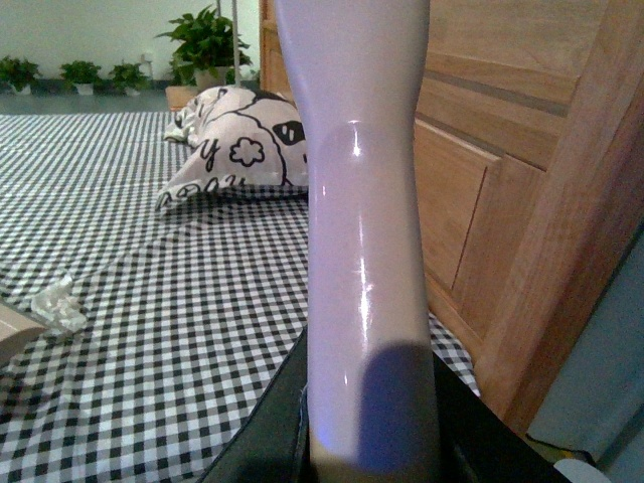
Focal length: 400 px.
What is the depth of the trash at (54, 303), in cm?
53.6
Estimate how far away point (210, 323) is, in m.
0.538
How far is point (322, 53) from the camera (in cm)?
9.2
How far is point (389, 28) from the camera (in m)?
0.091
